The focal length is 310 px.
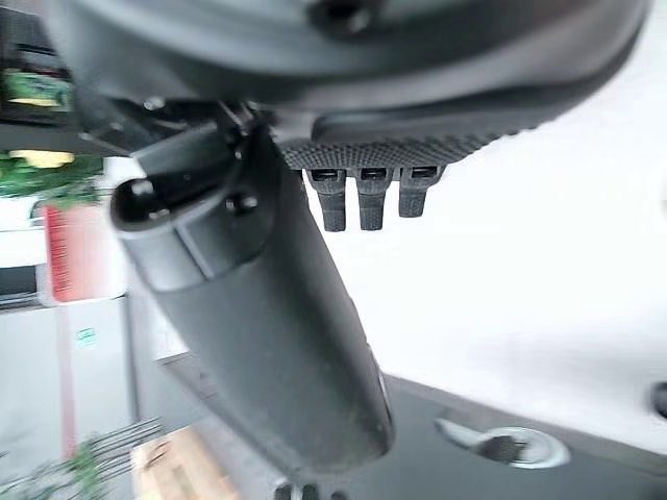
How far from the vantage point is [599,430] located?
0.496 m

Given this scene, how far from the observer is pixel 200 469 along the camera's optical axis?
0.746 m

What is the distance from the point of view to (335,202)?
6.25 inches

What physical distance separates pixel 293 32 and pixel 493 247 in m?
0.636

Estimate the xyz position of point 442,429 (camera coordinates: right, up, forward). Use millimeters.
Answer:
(216, -328, 596)

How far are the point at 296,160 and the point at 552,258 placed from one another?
58.7 centimetres

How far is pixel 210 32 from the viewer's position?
39 millimetres

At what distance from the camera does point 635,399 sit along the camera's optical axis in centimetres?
45.9

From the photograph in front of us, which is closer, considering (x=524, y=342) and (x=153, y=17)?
(x=153, y=17)

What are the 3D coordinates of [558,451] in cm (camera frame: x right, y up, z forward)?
(37.0, -31.3, 49.8)

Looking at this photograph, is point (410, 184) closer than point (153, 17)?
No

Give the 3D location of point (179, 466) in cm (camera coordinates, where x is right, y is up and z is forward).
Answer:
(-37.2, -51.6, 77.5)

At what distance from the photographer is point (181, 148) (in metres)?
0.049

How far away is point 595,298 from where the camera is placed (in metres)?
0.485

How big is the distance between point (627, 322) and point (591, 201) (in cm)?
18.9

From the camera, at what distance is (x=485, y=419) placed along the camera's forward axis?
0.608m

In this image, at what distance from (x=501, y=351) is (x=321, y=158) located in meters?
0.649

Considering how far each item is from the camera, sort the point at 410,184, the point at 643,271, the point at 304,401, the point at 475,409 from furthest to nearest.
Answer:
the point at 475,409
the point at 643,271
the point at 410,184
the point at 304,401

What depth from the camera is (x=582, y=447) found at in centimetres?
49.5

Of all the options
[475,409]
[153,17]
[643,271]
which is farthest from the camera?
[475,409]

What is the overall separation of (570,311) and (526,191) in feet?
0.705

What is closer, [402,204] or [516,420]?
[402,204]

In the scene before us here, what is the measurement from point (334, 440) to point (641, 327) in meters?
0.597
